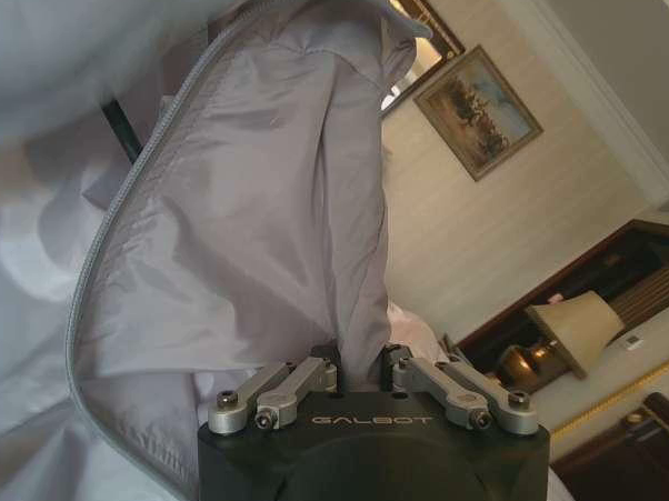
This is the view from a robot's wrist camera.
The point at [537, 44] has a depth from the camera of 125.9in.
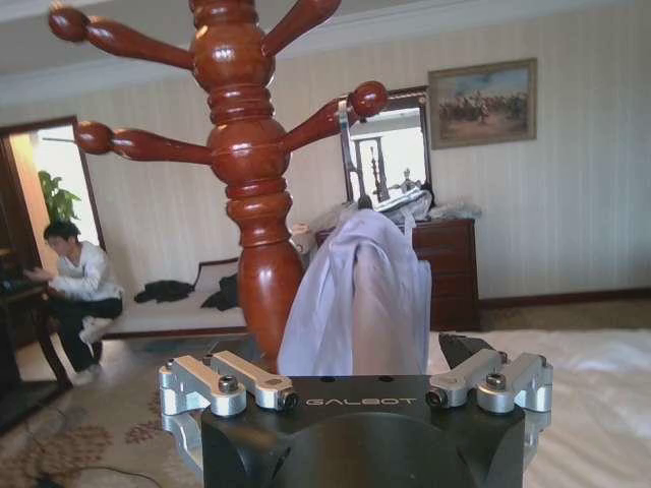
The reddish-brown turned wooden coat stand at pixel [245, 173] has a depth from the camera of 15.8in.
